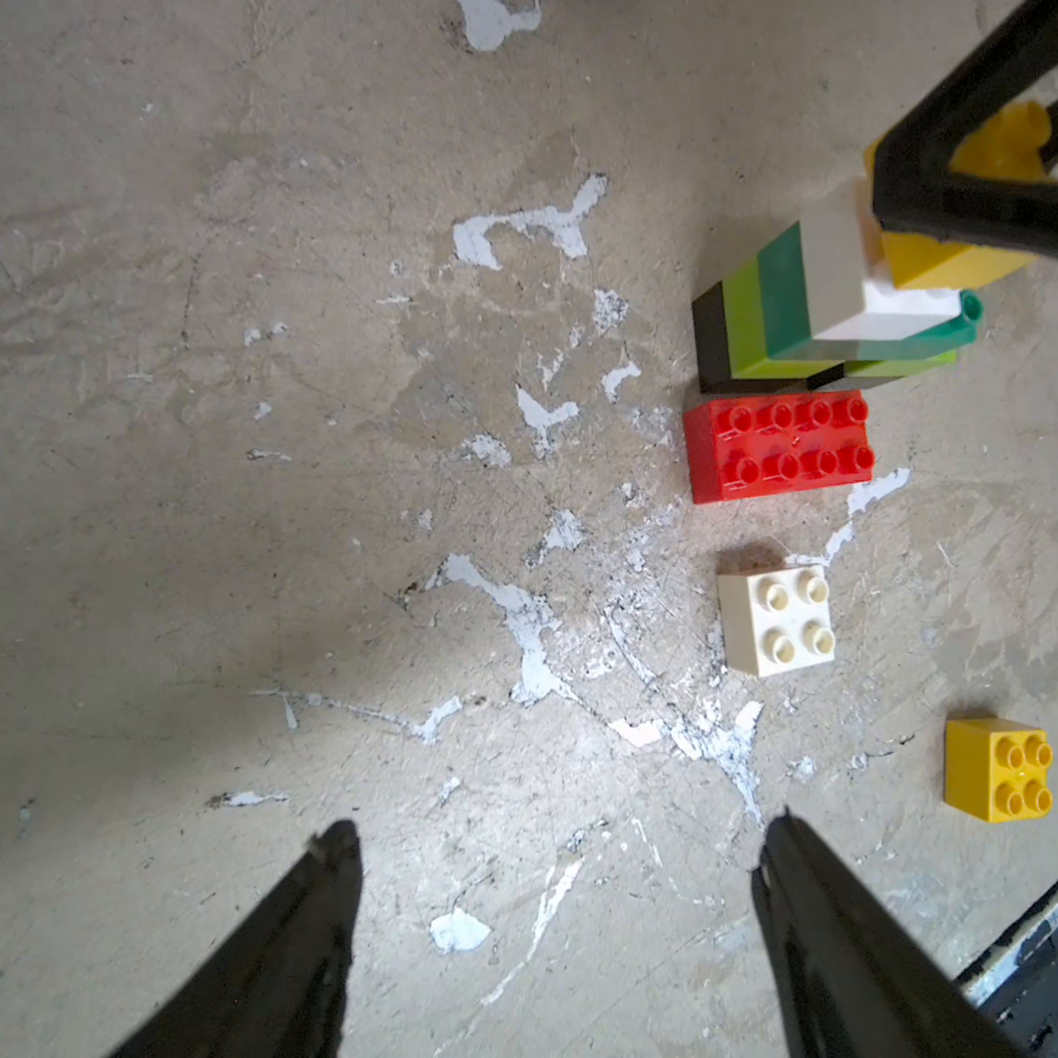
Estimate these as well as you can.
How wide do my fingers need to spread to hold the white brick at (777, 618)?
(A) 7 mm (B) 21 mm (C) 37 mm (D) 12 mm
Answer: (C) 37 mm
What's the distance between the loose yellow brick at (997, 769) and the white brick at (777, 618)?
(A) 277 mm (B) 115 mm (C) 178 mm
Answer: (B) 115 mm
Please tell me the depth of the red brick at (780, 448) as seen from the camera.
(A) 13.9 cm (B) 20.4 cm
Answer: (B) 20.4 cm
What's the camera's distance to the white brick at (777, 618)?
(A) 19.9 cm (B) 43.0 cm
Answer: (A) 19.9 cm
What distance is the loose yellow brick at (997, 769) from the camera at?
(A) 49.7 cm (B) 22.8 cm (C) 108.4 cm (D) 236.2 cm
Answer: (B) 22.8 cm
